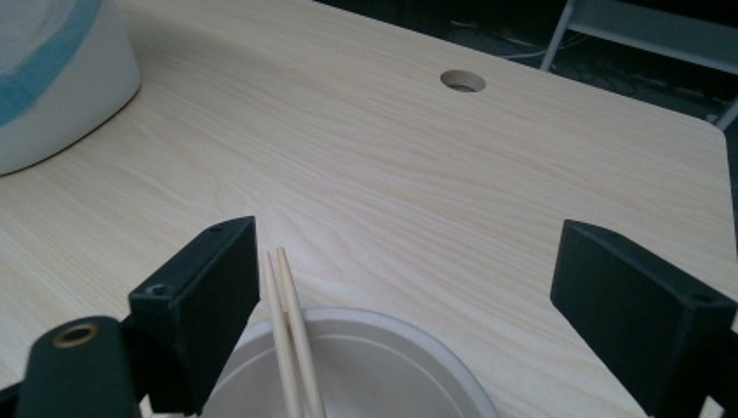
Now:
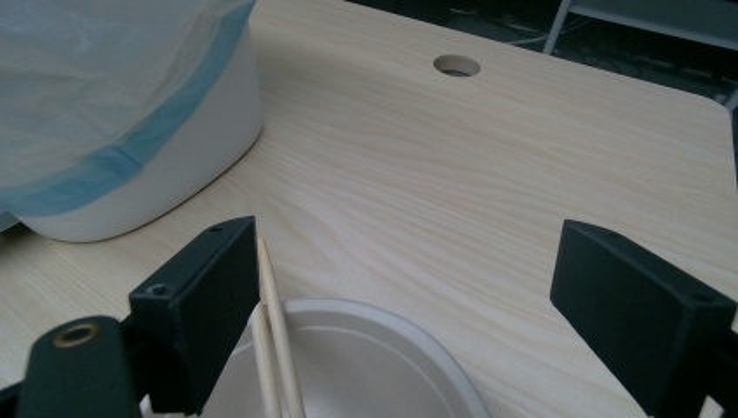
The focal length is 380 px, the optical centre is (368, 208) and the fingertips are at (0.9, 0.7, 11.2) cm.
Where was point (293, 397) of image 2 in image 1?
[315, 402]
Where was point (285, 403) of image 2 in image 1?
[307, 407]
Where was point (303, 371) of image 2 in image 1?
[323, 377]
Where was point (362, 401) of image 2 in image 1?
[379, 408]
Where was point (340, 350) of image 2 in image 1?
[358, 359]
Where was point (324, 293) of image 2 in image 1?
[337, 302]
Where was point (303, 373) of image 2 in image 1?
[323, 379]
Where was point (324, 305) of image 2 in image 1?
[343, 315]
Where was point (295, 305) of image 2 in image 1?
[314, 314]
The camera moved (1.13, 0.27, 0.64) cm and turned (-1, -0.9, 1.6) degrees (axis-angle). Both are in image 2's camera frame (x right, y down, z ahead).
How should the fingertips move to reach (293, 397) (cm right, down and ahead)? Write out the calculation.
Match in image 1: (315, 402)
Lens distortion: small
Corrected for the turn = (315, 402) rotated by (1, 0.9, -1.6) degrees = (327, 395)
Disparity in x = 327 - 293 = 34 px
Pixels from centre = 327 - 368 = -41 px
Depth = (focal length * move right - pixels from centre * move ahead) / disparity = (380 * 1.13 - (-41) * 0.64) / 34 = (429.4 - (-26.24)) / 34 = 455.64 / 34 = 13.4 cm
Right of the camera = (x - centre x) * depth / focal length = (293 - 368) * 13.4 / 380 = -2.6 cm
Down from the camera = (y - centre y) * depth / focal length = (397 - 208) * 13.4 / 380 = 6.7 cm
From the fingertips = (right, down, depth) - fingertips = (-2.6, 6.7, 13.4) - (0.9, 0.7, 11.2) = (-3.5, 6.0, 2.2) cm
Would the fingertips close on that exact spot? no
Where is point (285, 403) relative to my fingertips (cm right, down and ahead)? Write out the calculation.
Match in image 1: (307, 407)
Lens distortion: small
Corrected for the turn = (307, 407) rotated by (1, 0.9, -1.6) degrees = (319, 400)
Disparity in x = 319 - 285 = 34 px
Pixels from centre = 319 - 368 = -49 px
Depth = (focal length * move right - pixels from centre * move ahead) / disparity = (380 * 1.13 - (-49) * 0.64) / 34 = (429.4 - (-31.36)) / 34 = 460.76 / 34 = 13.6 cm
Right of the camera = (x - centre x) * depth / focal length = (285 - 368) * 13.6 / 380 = -3.0 cm
Down from the camera = (y - centre y) * depth / focal length = (403 - 208) * 13.6 / 380 = 7.0 cm
From the fingertips = (right, down, depth) - fingertips = (-3.0, 7.0, 13.6) - (0.9, 0.7, 11.2) = (-3.9, 6.3, 2.4) cm
Would the fingertips close on that exact spot? no
